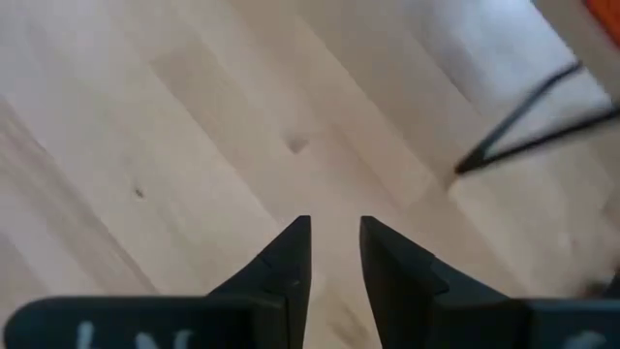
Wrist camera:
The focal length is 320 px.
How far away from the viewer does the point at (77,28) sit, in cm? In camera coordinates, the point at (77,28) has a depth of 25.4 centimetres.
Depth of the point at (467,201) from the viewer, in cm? The z-distance from the camera to the point at (467,201) is 30.4 centimetres.
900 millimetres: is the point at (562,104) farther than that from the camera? no
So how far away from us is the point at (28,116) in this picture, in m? The z-distance from the camera to the point at (28,116) is 0.229 metres.
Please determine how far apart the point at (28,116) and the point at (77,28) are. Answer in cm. A string stretched from the point at (28,116) to the point at (77,28) would measure 8.3 centimetres.
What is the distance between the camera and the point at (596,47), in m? The estimated depth of the point at (596,47) from the camera is 0.172 metres.
